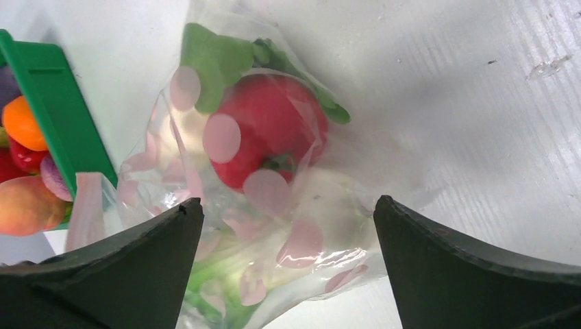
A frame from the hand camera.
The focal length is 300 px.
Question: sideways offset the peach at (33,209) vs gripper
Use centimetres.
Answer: left: 32

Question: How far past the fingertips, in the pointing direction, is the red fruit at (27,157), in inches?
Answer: 7

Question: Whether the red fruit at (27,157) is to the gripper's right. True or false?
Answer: False.

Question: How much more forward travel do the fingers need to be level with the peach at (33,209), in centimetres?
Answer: 10

